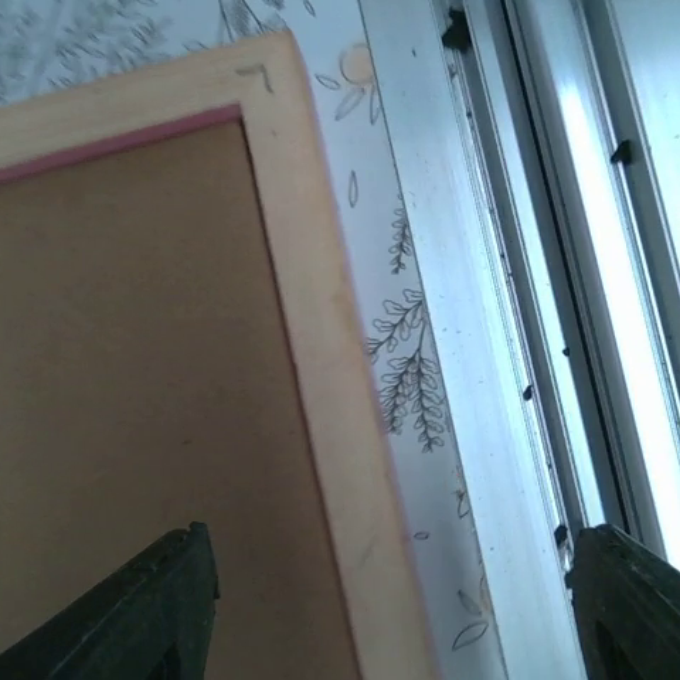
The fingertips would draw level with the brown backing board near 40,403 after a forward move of 5.8 cm.
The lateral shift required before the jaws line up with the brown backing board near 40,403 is 8.7 cm left.
